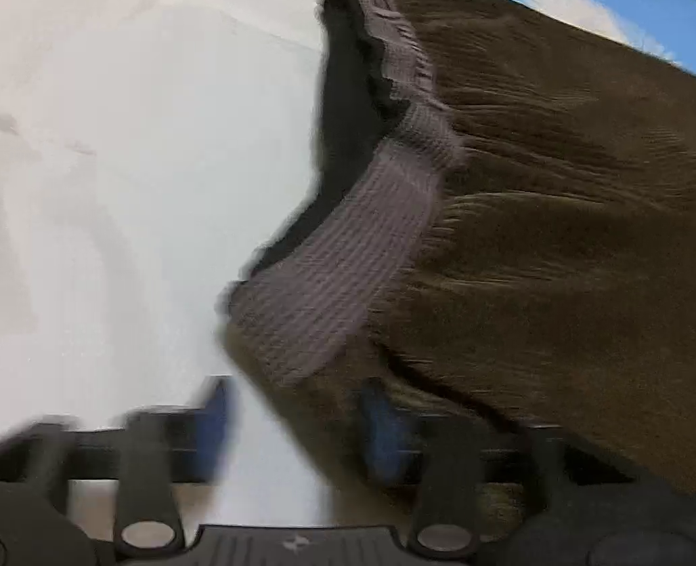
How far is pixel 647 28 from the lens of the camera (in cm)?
51.6

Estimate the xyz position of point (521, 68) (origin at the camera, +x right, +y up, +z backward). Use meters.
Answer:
(0.126, 0.150, -0.320)

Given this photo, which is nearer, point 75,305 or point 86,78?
point 75,305

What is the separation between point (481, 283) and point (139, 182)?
16.4cm

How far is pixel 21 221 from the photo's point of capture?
0.656 ft

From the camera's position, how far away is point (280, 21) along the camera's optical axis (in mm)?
315

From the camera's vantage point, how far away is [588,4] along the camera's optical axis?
490 millimetres

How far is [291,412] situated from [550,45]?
1.136 ft

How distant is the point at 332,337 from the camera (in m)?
0.18

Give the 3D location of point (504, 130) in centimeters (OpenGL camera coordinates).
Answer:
(9.5, 9.0, -28.2)

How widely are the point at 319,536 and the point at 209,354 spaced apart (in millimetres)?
139

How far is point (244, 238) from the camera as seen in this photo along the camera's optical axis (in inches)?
8.79

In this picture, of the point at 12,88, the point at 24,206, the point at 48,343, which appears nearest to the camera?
the point at 48,343

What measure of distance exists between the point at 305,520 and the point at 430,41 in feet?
0.96

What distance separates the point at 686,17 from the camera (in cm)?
61.9

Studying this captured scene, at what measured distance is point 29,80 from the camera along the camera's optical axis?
0.24m

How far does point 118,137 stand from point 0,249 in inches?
3.36

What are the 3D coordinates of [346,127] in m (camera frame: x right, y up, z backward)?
(0.000, 0.080, -0.251)

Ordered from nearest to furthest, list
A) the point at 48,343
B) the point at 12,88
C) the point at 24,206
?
the point at 48,343 → the point at 24,206 → the point at 12,88

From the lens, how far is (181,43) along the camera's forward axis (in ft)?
0.93

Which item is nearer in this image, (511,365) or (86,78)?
(511,365)

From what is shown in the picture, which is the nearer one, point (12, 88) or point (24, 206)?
point (24, 206)

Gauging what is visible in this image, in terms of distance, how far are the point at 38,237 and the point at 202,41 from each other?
0.555ft
